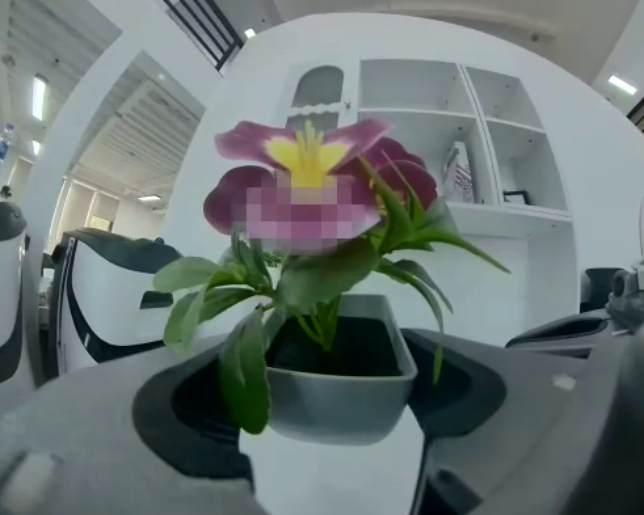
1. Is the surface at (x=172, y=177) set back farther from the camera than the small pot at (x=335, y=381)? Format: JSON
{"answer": true}
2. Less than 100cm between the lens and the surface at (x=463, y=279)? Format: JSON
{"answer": true}
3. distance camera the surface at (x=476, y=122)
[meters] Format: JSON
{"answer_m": 0.446}
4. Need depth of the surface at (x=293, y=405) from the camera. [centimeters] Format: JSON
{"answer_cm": 7.4}
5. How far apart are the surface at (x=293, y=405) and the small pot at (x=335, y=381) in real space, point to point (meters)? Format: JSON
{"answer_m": 0.023}
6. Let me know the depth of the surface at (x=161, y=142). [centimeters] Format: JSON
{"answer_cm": 191.2}
